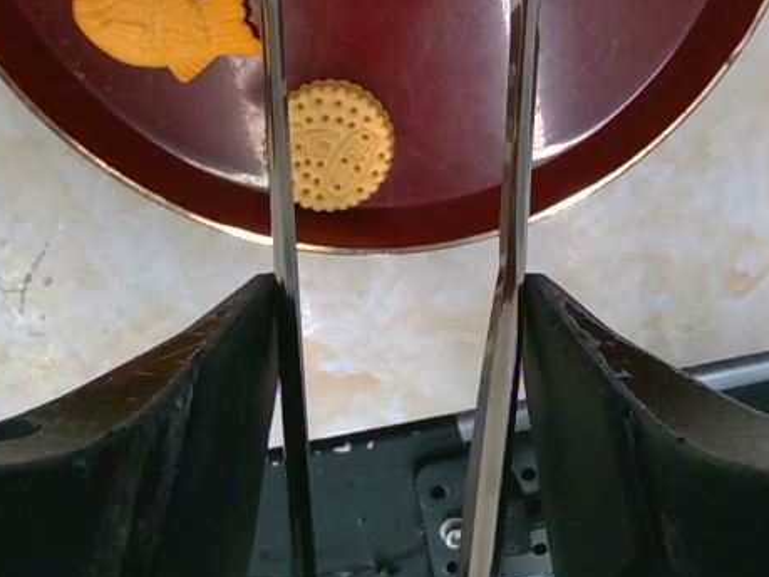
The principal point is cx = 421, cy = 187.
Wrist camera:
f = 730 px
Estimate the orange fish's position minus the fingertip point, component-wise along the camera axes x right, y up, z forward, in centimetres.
(-8.4, 7.5, 9.6)

